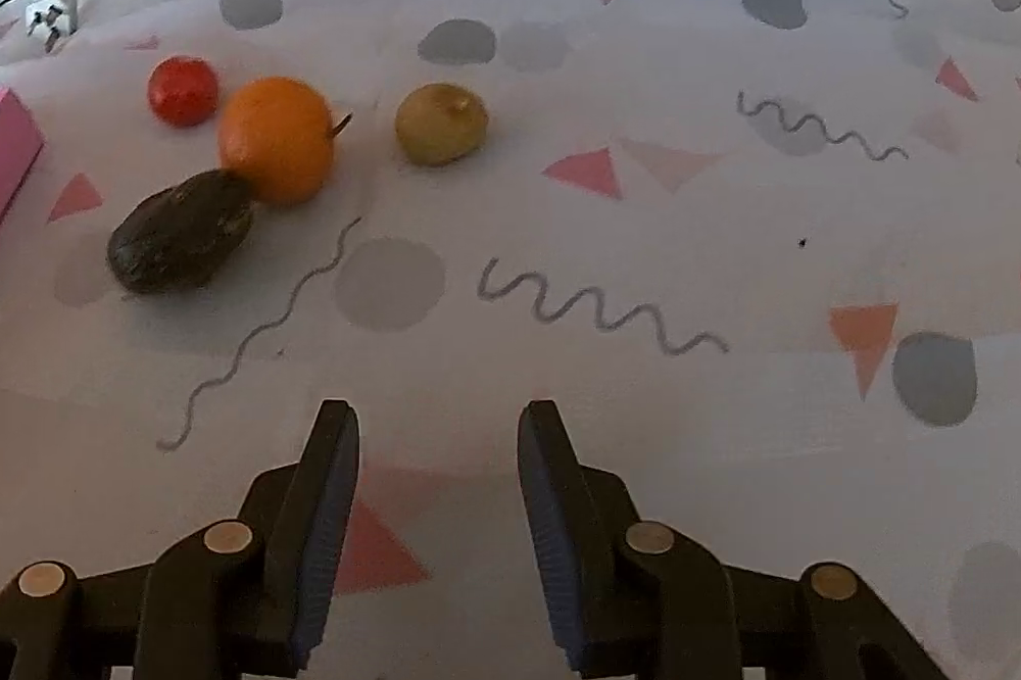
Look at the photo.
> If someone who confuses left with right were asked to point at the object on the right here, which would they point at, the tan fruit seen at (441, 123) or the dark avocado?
the dark avocado
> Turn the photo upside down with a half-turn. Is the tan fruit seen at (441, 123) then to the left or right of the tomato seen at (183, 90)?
left
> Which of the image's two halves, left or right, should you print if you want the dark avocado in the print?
left
